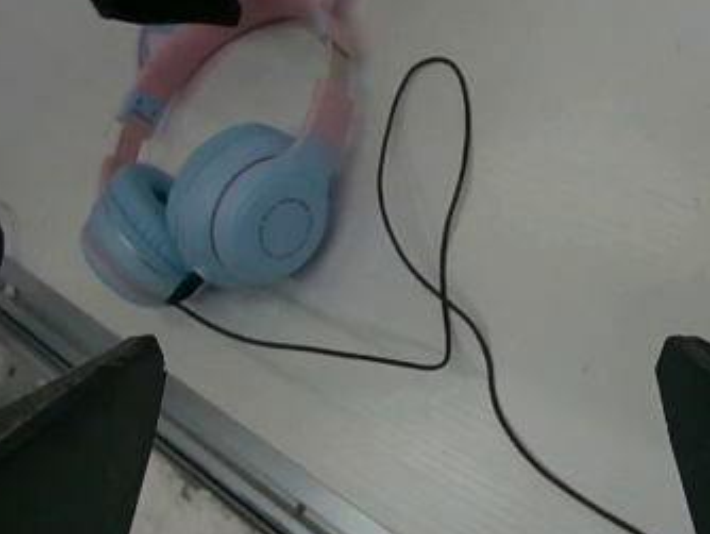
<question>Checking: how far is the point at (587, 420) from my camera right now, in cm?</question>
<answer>36.1</answer>
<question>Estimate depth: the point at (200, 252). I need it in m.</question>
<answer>0.429</answer>
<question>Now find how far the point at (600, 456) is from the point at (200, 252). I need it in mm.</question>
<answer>216</answer>
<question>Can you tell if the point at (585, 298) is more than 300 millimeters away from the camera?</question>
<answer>yes</answer>
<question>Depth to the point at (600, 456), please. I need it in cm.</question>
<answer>35.3</answer>
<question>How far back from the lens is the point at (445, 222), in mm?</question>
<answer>425</answer>
